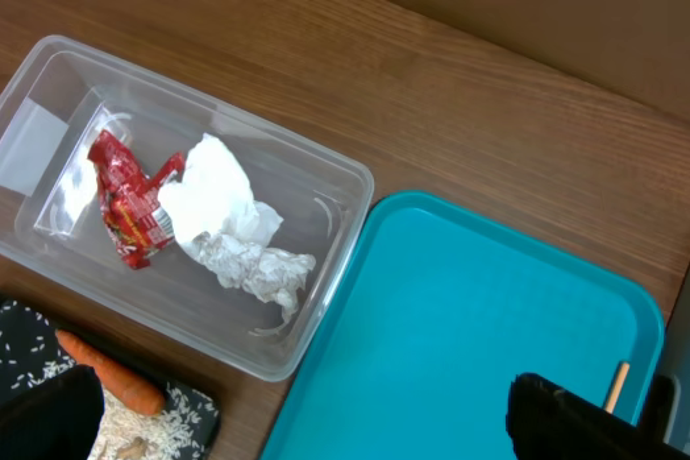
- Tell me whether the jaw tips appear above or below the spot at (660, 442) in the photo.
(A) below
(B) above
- B
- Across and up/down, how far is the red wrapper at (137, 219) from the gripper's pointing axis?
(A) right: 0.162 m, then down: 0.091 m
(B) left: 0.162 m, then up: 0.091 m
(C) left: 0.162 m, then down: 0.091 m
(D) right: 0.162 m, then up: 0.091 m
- C
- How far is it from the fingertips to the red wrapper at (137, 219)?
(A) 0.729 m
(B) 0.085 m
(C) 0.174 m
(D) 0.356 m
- D
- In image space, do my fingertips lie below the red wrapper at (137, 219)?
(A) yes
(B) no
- A
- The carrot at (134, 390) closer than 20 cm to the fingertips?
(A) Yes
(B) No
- B
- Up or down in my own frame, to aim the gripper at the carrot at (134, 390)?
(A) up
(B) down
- B
